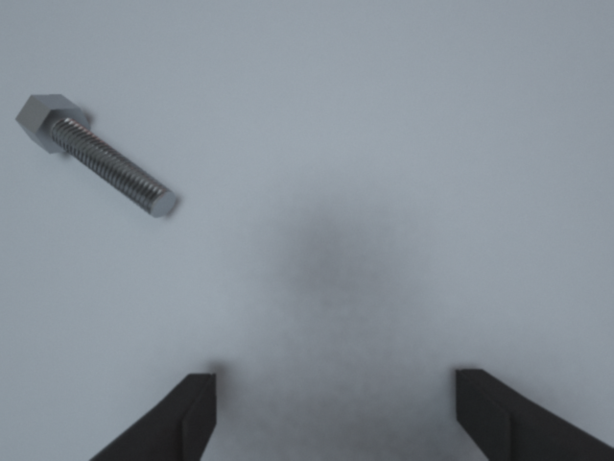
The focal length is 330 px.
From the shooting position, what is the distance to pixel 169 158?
0.133 meters

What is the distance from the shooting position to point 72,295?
0.135 meters

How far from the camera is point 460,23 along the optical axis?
0.120m

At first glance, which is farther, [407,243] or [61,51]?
[61,51]

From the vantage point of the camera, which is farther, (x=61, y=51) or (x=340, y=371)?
(x=61, y=51)

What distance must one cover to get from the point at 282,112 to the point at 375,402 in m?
0.112

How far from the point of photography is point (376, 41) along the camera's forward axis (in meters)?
0.124

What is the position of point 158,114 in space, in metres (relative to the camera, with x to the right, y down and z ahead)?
(-0.060, -0.047, 0.134)

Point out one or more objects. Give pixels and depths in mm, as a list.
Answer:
- bolt [68, 133]: 123 mm

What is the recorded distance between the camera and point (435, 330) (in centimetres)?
11.6

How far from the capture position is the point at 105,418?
130 mm

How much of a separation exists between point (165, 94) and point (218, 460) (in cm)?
14.3

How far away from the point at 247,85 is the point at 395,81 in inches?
2.23

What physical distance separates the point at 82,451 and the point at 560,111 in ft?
0.715

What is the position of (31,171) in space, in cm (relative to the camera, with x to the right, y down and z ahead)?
(-11.7, -2.5, 14.1)

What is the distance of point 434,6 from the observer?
12.2 cm

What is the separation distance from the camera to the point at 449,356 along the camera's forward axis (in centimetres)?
11.5
